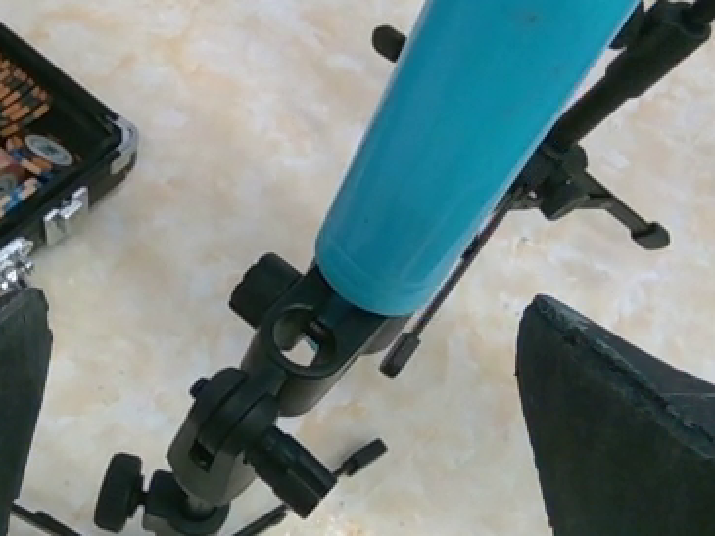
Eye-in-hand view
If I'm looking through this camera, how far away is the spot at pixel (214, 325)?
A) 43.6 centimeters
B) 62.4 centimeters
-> A) 43.6 centimeters
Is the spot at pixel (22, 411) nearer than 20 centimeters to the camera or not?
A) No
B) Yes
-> B) Yes
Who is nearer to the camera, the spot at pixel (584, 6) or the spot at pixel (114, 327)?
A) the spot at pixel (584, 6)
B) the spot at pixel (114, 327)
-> A) the spot at pixel (584, 6)
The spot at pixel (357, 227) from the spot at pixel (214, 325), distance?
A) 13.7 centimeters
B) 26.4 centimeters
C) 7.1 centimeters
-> B) 26.4 centimeters
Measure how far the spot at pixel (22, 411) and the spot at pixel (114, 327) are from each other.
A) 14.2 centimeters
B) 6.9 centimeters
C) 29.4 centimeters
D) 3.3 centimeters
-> C) 29.4 centimeters
